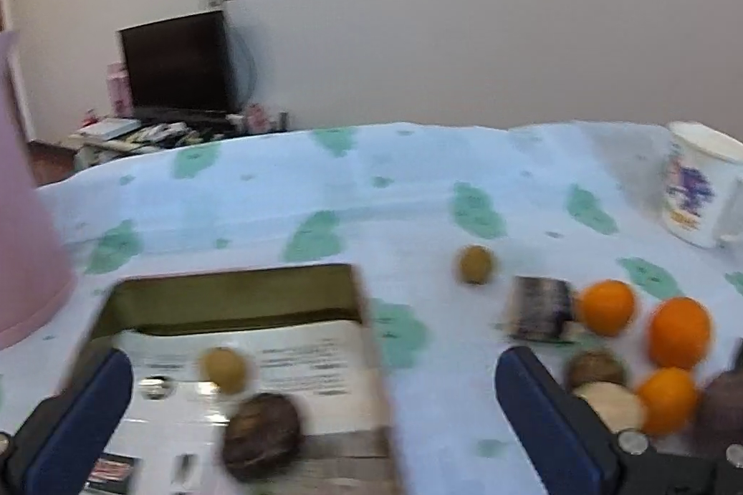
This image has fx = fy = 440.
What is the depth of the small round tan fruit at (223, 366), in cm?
22.4
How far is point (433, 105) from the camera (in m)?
1.376
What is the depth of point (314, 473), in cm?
17.6
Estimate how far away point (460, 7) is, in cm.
117.4
